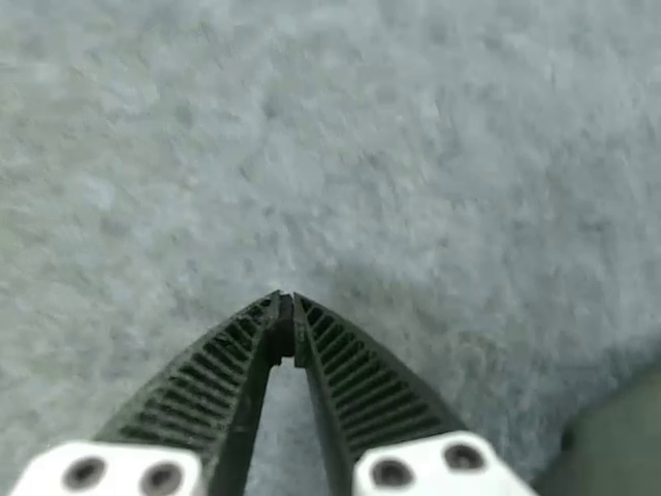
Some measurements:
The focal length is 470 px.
Q: I want to know how far pixel (384, 94) is from the camera. Roughly is fine.
A: 0.17 meters.
Q: I want to know how far pixel (556, 428) is from the camera. Roughly is fine.
A: 0.16 meters.
Q: I want to know how far pixel (596, 260) is from the camera. Roughly is fine.
A: 0.17 meters.
Q: I want to know how far pixel (537, 376) is from the camera. Roughly is fine.
A: 0.16 meters.
Q: I want to know how far pixel (238, 350) is from the camera. Roughly is fine.
A: 0.11 meters.
